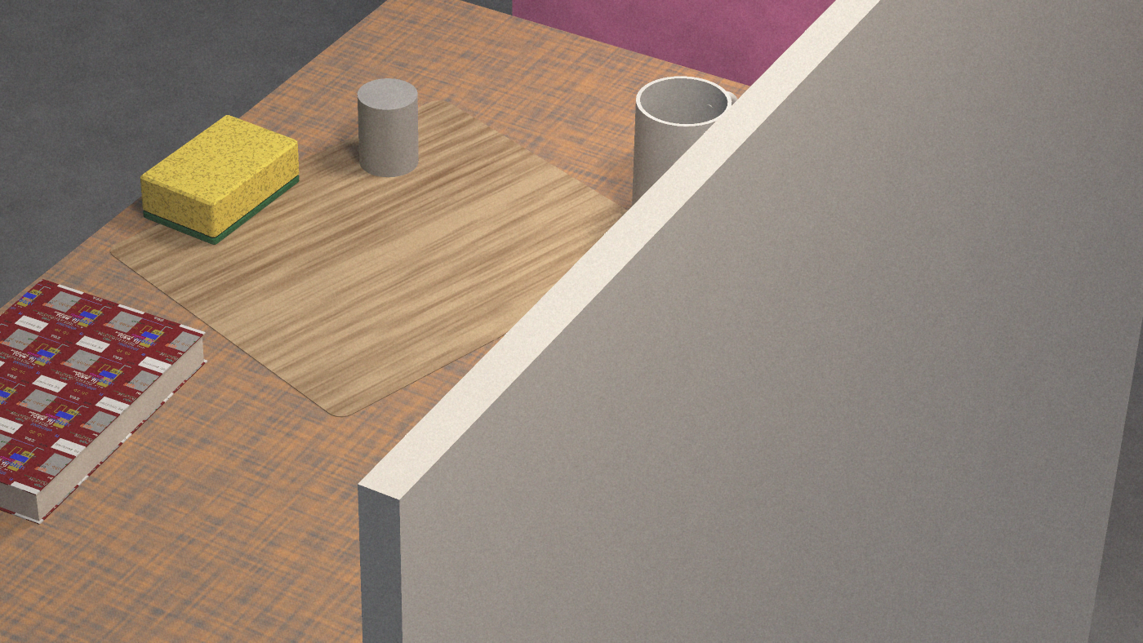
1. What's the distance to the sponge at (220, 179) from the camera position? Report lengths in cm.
216 cm
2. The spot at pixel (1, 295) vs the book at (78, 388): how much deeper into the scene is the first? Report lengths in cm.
124 cm
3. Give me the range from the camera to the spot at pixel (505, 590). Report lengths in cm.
127 cm
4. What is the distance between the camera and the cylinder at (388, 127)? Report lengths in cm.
221 cm
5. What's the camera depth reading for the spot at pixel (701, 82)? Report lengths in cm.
214 cm
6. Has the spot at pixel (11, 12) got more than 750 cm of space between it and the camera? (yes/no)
no
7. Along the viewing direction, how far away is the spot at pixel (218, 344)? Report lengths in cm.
205 cm
